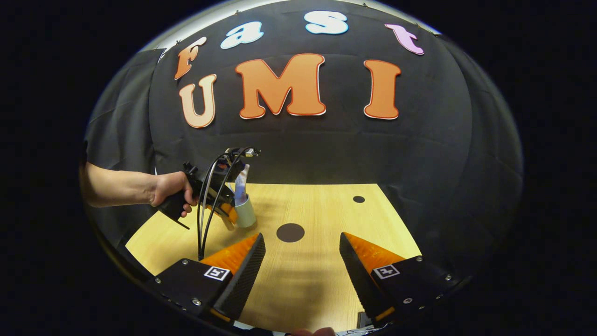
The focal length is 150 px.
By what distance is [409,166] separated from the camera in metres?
0.619

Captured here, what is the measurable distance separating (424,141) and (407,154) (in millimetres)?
132

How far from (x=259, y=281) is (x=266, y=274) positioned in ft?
0.097

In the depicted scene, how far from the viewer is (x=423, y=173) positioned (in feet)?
1.997

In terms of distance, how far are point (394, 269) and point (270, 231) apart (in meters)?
0.408

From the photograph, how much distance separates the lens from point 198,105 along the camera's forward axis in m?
0.559

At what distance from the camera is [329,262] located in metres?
0.304

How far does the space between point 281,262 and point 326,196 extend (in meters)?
0.368

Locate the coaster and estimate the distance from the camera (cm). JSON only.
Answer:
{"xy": [290, 232], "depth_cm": 41.2}

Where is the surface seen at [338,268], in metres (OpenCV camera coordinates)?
(0.096, 0.268, 0.287)

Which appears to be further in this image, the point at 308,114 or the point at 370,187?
the point at 370,187

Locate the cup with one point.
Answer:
[246, 216]

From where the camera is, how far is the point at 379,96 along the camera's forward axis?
1.574 ft

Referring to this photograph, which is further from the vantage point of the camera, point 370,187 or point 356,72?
point 370,187

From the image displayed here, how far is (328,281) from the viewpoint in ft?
0.829

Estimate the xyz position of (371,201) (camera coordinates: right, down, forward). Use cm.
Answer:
(30.0, 14.0, 56.5)

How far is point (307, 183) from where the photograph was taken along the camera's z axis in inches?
29.08

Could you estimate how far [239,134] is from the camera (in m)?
0.634

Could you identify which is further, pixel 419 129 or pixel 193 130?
pixel 193 130
